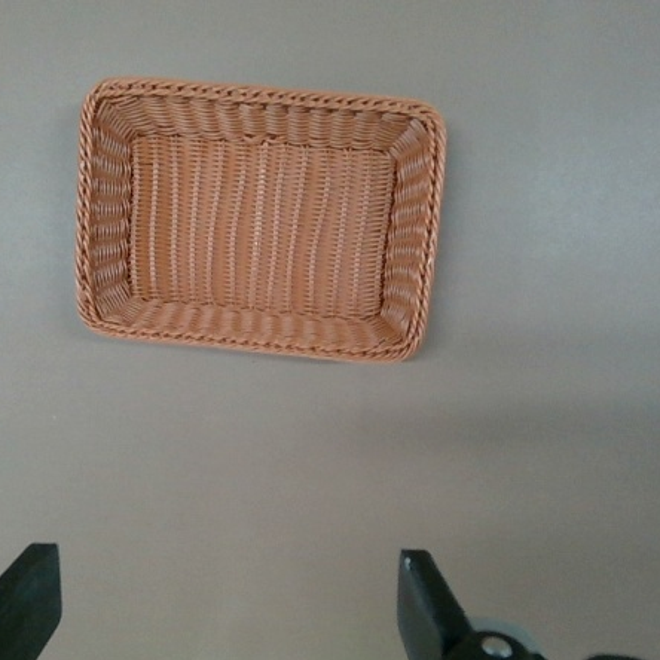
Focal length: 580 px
**What would you say the width of the brown wicker basket is in inches?**
roughly 13.5 inches

**Quick one: depth of the brown wicker basket in inches?**
roughly 23.8 inches

